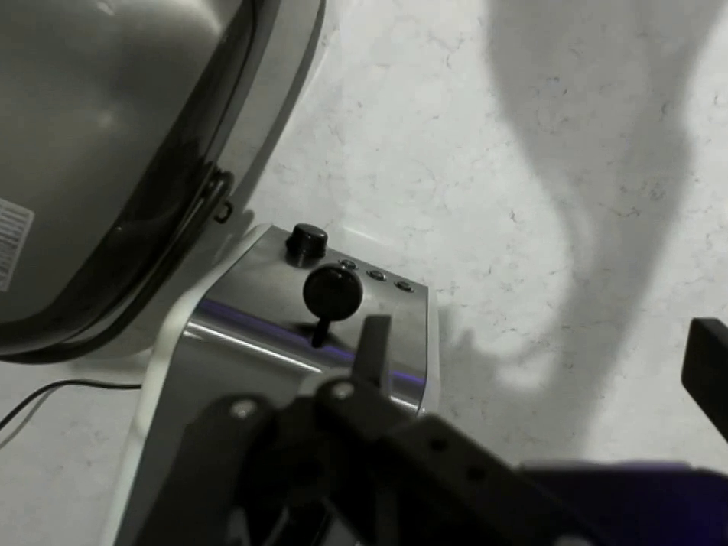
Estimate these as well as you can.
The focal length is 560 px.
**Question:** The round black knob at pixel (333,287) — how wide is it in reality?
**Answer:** 3.2 cm.

